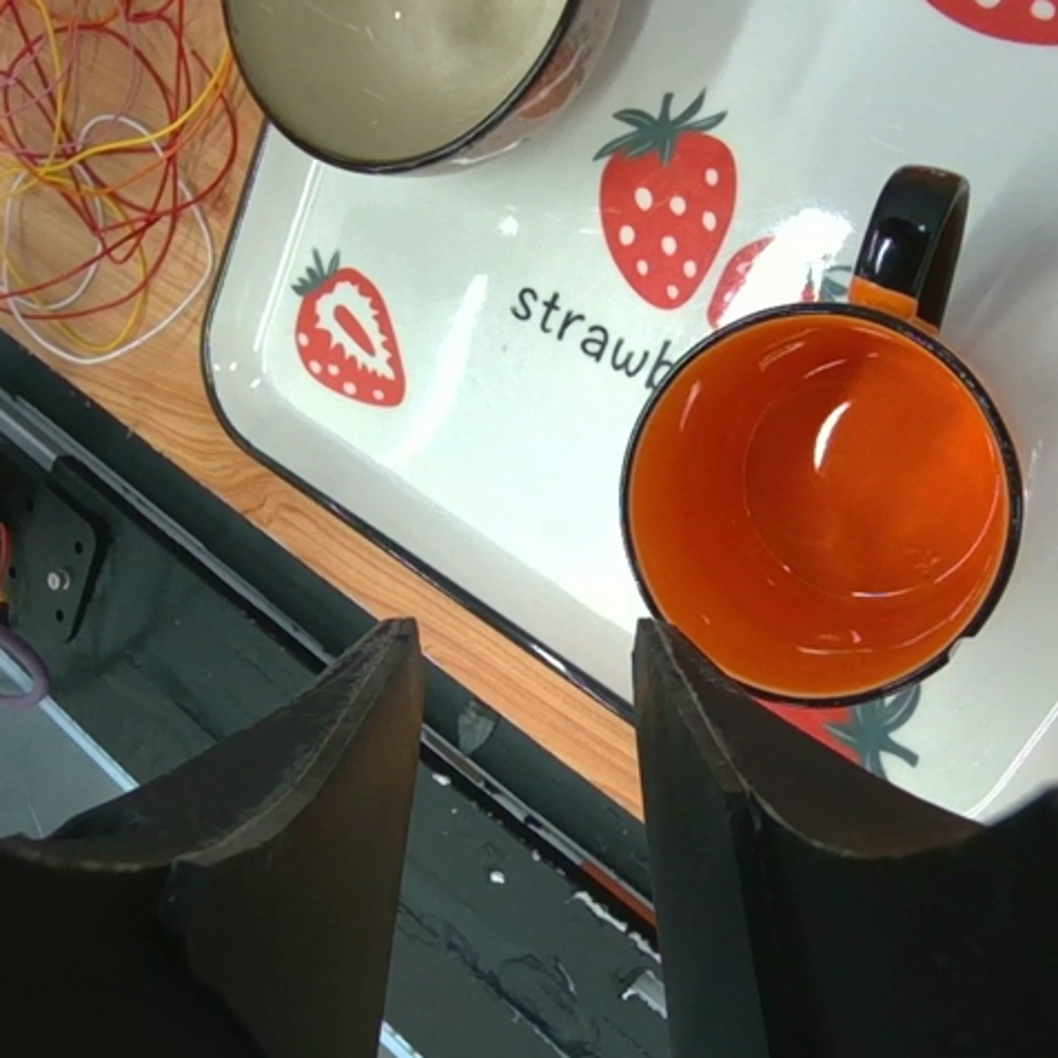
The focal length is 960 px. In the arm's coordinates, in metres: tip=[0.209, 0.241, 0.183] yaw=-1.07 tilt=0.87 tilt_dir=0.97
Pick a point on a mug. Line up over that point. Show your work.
Mug: pixel (823, 493)
Going straight down, the gripper lands at: (785, 521)
Gap right in the image ≈ 0.011 m
Gap up in the image ≈ 0.009 m
Image right, in the arm's axes = (cos(yaw), sin(yaw)) = (cos(-1.07), sin(-1.07)) = (0.480, -0.877)
Image up, in the arm's axes = (-sin(yaw), cos(yaw)) = (0.877, 0.480)
Move = gap right * image right + gap up * image up = 0.011 * (0.480, -0.877) + 0.009 * (0.877, 0.480) = (0.013, -0.005) m
Target = tip + move = (0.209, 0.241) + (0.013, -0.005) = (0.222, 0.236) m
Distance to move = sqrt(0.013^2 + (-0.005)^2) = 0.014 m
Lined up to begin with (within 0.02 m)? 0.014 < 0.02, so yes
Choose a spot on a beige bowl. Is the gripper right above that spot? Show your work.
Beige bowl: pixel (404, 83)
Going straight down, the gripper lands at: (785, 521)
Gap right in the image ≈ -0.122 m
Gap up in the image ≈ 0.141 m
Image right, in the arm's axes = (cos(yaw), sin(yaw)) = (cos(-1.07), sin(-1.07)) = (0.480, -0.877)
Image up, in the arm's axes = (-sin(yaw), cos(yaw)) = (0.877, 0.480)
Move = gap right * image right + gap up * image up = -0.122 * (0.480, -0.877) + 0.141 * (0.877, 0.480) = (0.065, 0.175) m
Target = tip + move = (0.209, 0.241) + (0.065, 0.175) = (0.274, 0.416) m
Distance to move = sqrt(0.065^2 + 0.175^2) = 0.187 m
Lined up (within 0.02 m)? 0.187 >= 0.02, so no
